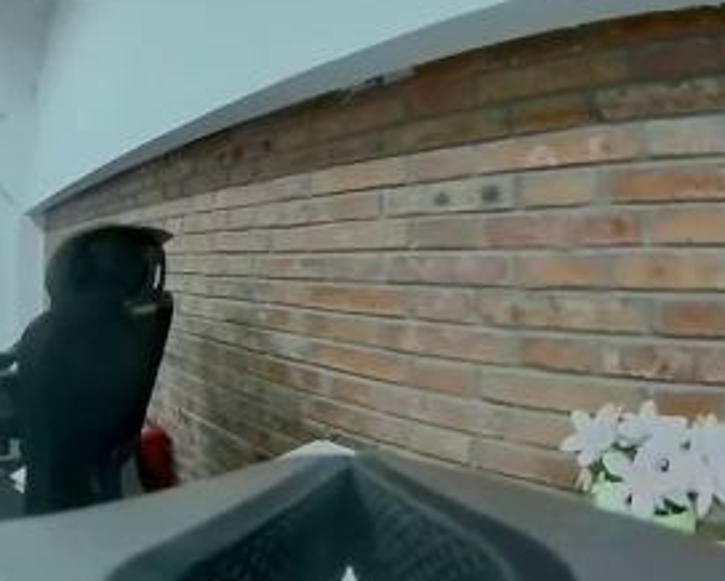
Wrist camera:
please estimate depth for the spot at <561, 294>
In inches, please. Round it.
22 inches
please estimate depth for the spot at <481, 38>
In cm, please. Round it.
52 centimeters
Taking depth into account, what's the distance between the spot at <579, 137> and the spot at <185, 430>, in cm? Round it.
127 centimeters
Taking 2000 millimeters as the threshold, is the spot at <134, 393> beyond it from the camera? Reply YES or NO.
NO
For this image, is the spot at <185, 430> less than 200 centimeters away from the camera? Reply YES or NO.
YES
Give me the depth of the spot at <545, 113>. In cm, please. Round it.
54 centimeters
